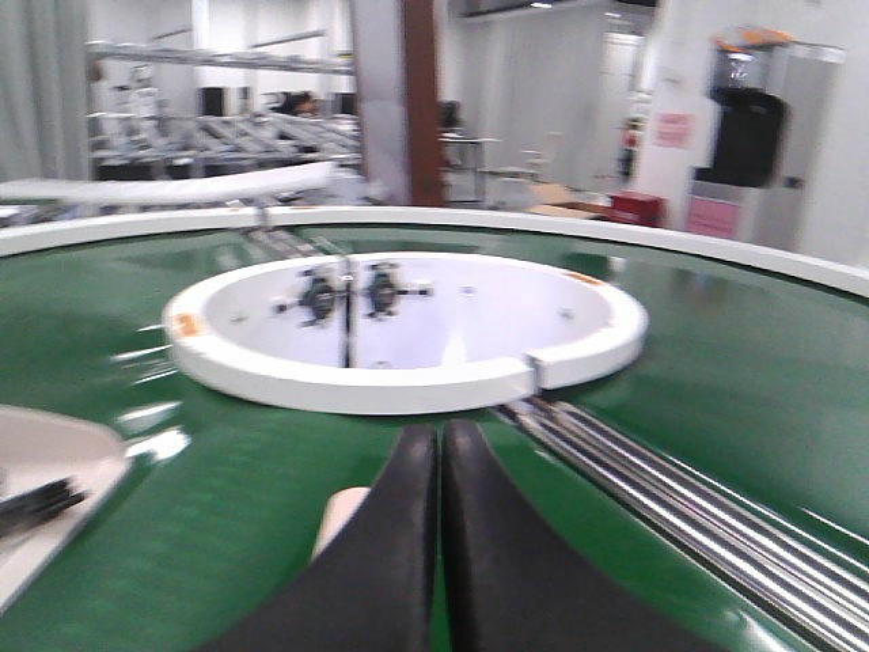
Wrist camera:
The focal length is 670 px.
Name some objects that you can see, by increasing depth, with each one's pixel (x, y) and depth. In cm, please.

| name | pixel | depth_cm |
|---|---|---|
| metal rail | [820, 599] | 44.4 |
| beige plastic object | [37, 448] | 55.7 |
| black plastic part | [319, 298] | 110.7 |
| black plastic part | [383, 292] | 117.3 |

